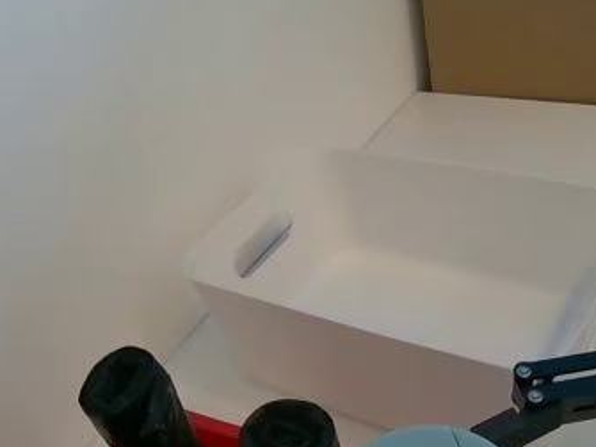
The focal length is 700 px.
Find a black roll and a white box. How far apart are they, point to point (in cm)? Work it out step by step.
Black roll: pixel (128, 396), depth ≈ 36.2 cm
White box: pixel (378, 285), depth ≈ 65.3 cm
Gap across the image ≈ 12.9 cm
Depth gap = 65.3 − 36.2 = 29.1 cm
Total distance = √(gap across the image² + depth gap²) = √(12.9² + 29.1²) = 31.8 cm
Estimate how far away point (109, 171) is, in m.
0.53
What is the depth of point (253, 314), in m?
0.50
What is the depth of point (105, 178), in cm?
52.7
